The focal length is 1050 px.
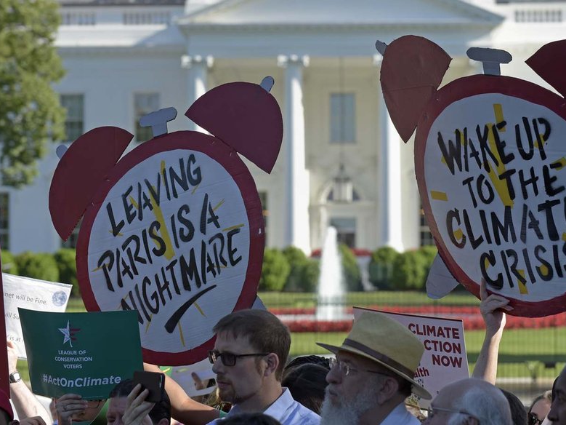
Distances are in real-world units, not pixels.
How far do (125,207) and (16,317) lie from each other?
1.15 metres

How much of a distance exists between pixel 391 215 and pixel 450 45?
6.67 metres

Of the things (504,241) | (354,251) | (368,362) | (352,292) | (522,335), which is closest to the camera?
(368,362)

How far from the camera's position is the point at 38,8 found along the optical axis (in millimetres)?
27869

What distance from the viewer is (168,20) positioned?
42.0 meters

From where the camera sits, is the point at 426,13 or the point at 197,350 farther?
the point at 426,13

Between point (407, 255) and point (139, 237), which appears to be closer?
point (139, 237)

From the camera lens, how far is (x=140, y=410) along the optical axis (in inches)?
139

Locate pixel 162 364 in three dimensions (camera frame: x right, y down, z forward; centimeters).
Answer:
(-53, 67, 459)

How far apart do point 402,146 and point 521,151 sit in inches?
1452

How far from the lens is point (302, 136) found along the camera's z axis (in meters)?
38.7

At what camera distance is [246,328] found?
3801 mm

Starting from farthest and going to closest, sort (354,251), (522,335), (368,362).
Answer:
(354,251) > (522,335) > (368,362)

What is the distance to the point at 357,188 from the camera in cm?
4124

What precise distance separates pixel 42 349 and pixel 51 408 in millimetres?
854

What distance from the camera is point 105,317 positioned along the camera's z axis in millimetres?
4127

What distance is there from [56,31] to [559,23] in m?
21.1

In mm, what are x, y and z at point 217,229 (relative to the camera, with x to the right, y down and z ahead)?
(-287, 75, 4606)

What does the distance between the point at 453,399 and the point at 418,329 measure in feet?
5.40

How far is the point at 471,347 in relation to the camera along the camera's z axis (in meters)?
16.4

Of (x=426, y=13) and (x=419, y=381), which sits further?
(x=426, y=13)

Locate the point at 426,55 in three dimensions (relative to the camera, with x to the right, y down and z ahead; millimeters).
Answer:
(597, -653, 4342)

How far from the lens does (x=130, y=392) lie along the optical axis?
12.0 ft
